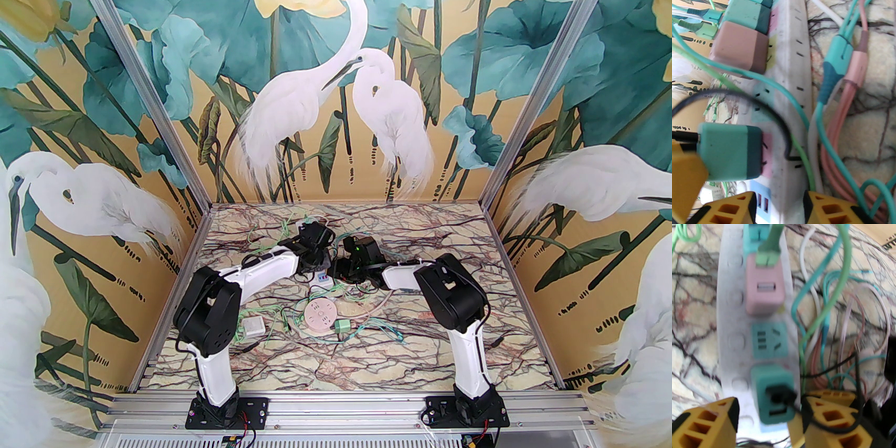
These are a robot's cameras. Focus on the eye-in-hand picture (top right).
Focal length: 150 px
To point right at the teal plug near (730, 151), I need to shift 3.4 centimeters to the left and 2.5 centimeters up.
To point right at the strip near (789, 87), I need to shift 0.3 centimeters to the right and 5.5 centimeters up.
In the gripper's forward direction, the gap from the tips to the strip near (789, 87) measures 3.8 centimeters.
